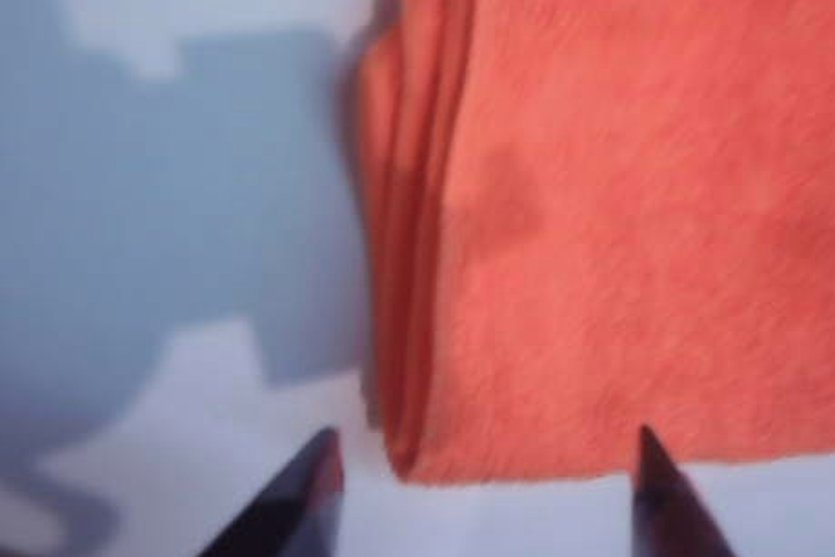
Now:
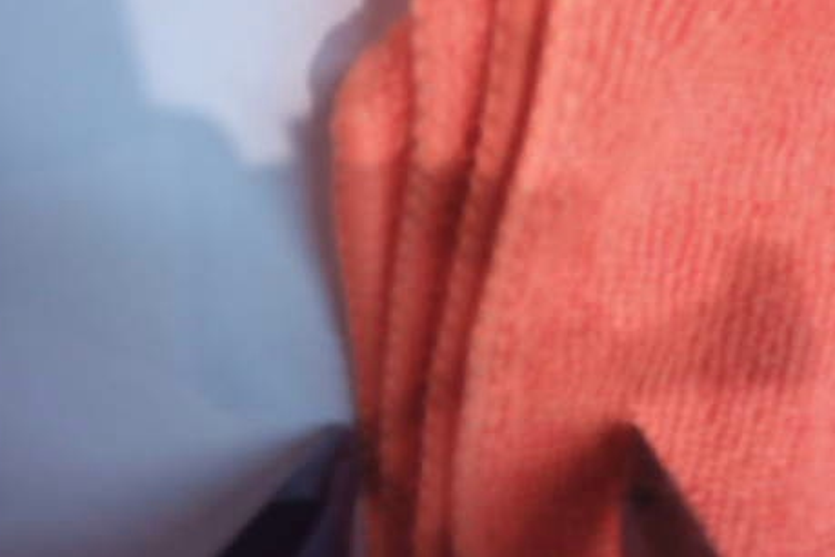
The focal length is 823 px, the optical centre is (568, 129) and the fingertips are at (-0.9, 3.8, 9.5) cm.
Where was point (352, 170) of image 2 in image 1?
[369, 105]
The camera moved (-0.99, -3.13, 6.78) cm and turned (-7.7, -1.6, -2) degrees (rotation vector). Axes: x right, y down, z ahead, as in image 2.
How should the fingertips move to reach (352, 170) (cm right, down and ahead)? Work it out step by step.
In image 1: (369, 105)
Lens distortion: small
With the camera's turn undone = (369, 105) rotated by (7.7, 1.6, 2) degrees = (394, -13)
Disparity in y = -13 − 170 = -183 px
Pixels from centre = -13 − 129 = -142 px
Depth = (focal length × move down − pixels from centre × move ahead) / disparity = (823 × (-3.13) − (-142) × 6.78) / (-183) = (-2575.99 − (-962.76)) / (-183) = -1613.23 / (-183) = 8.8 cm
Right of the camera = (x − centre x) × depth / focal length = (352 − 568) × 8.8 / 823 = -2.3 cm
Down from the camera = (y − centre y) × depth / focal length = (170 − 129) × 8.8 / 823 = 0.4 cm
Offset = (right, down, depth) − fingertips = (-2.3, 0.4, 8.8) − (-0.9, 3.8, 9.5) = (-1.4, -3.4, -0.7) cm
Between the fingers? no
